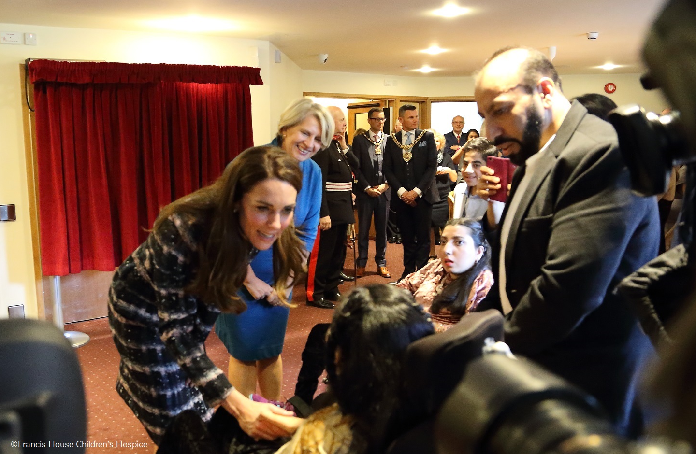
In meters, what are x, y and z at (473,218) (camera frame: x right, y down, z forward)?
(0.64, -0.04, 2.90)

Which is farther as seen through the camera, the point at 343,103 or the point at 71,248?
the point at 343,103

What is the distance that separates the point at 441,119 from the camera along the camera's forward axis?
9781 millimetres

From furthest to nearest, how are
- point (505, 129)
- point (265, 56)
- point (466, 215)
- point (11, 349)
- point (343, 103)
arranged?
1. point (343, 103)
2. point (265, 56)
3. point (466, 215)
4. point (505, 129)
5. point (11, 349)

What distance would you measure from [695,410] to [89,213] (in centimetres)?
444

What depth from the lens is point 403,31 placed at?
16.1 ft

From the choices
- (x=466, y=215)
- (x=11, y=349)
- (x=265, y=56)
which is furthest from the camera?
(x=265, y=56)

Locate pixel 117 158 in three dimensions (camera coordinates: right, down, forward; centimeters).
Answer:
(-171, -51, 425)

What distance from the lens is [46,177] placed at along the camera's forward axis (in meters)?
4.06

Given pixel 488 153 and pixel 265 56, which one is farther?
pixel 265 56

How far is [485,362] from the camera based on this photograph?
0.40 meters

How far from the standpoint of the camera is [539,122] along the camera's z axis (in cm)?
133

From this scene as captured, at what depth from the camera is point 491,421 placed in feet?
1.19

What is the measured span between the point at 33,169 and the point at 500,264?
12.6ft

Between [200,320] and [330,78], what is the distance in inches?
260

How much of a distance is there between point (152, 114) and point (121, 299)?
9.81ft

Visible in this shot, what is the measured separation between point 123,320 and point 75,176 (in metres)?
2.94

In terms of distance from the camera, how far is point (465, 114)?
9.84 m

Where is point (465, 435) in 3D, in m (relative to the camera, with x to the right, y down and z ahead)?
(0.08, 0.13, 0.37)

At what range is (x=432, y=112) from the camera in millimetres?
9672

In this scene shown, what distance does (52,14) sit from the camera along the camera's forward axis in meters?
3.80

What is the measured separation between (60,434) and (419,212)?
15.8 feet

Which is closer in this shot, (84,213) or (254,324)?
(254,324)
